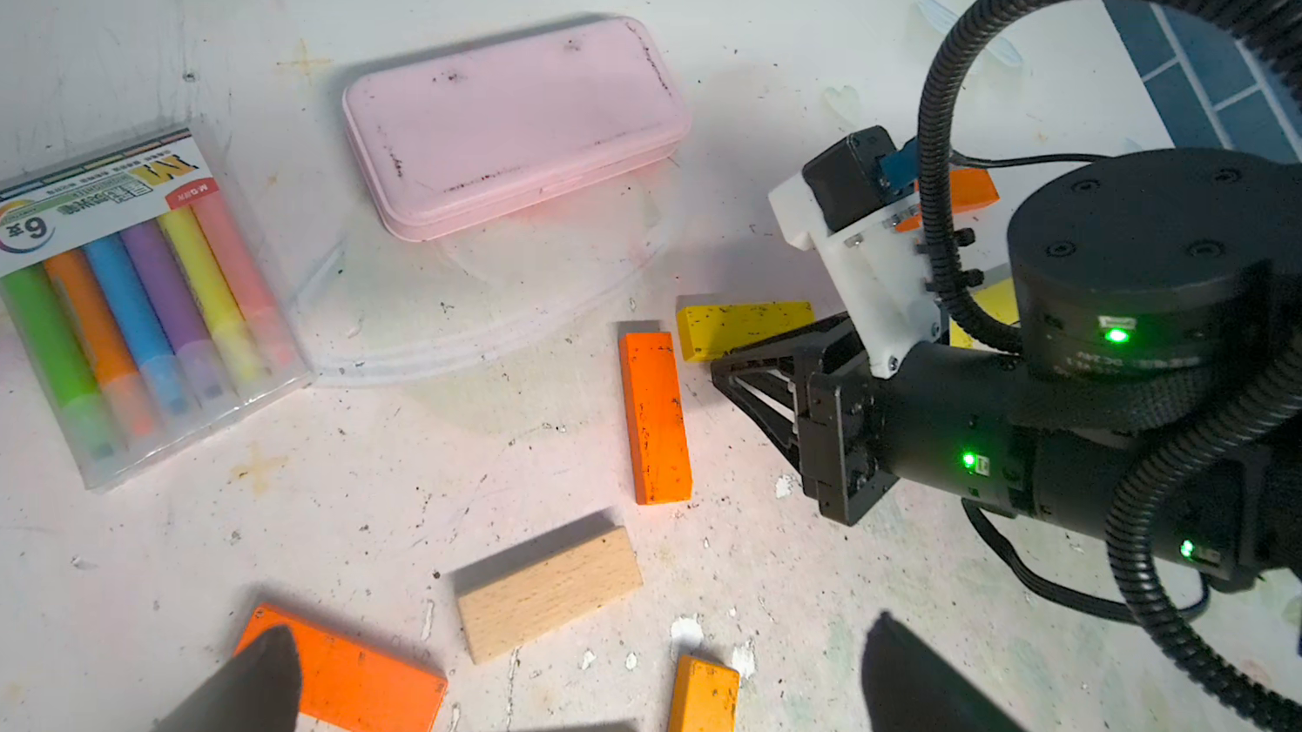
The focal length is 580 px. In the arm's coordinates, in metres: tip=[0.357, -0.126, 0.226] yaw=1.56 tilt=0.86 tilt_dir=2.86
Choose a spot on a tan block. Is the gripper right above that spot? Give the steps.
Tan block: pixel (548, 592)
Spot straight below the gripper: (452, 564)
Error right in the image ≈ 0.045 m
Error up in the image ≈ -0.012 m
Image right, in the arm's axes = (cos(yaw), sin(yaw)) = (cos(1.56), sin(1.56)) = (0.011, 1.000)
Image up, in the arm's axes = (-sin(yaw), cos(yaw)) = (-1.000, 0.011)
Move = error right · image right + error up · image up = 0.045 · (0.011, 1.000) + (-0.012) · (-1.000, 0.011) = (0.012, 0.045) m
Goal = tip + move = (0.357, -0.126) + (0.012, 0.045) = (0.369, -0.081) m
Length of the move = √(0.012² + 0.045²) = 0.047 m
Lined up (within 0.02 m)? 0.047 ≥ 0.02, so no
